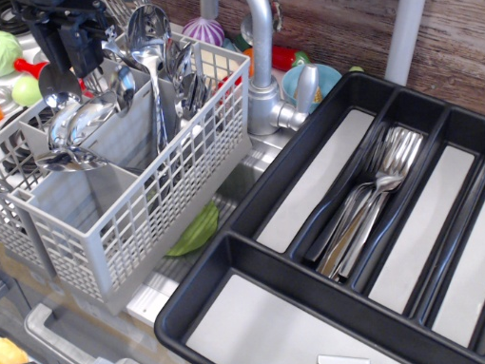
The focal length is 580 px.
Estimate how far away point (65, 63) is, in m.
0.493
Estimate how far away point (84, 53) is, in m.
0.457
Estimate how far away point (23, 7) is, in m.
0.478
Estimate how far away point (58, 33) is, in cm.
48.2
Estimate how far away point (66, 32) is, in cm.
44.4
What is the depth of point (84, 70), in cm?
47.0
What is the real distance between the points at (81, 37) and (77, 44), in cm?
0.6
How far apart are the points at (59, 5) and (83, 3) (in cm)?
1.9
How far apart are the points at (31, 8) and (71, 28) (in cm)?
4.9
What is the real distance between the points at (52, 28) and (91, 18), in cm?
3.8
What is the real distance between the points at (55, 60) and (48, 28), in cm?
2.8
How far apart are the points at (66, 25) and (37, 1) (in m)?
0.028
